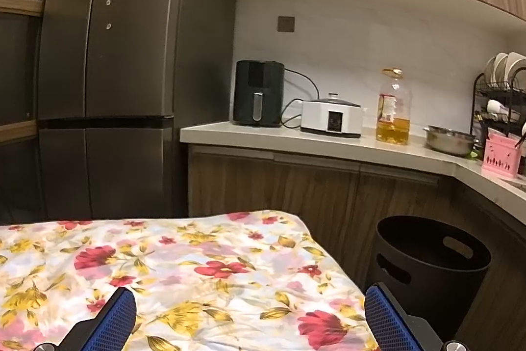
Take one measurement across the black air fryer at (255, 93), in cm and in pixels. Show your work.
Actual span ~ 21.8 cm
Edge pixels: (234, 92), (283, 95)
Apparent span = sqrt((283 - 234)**2 + (95 - 92)**2) = 49 px
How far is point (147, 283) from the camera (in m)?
0.397
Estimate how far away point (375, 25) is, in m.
1.214
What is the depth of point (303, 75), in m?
1.381
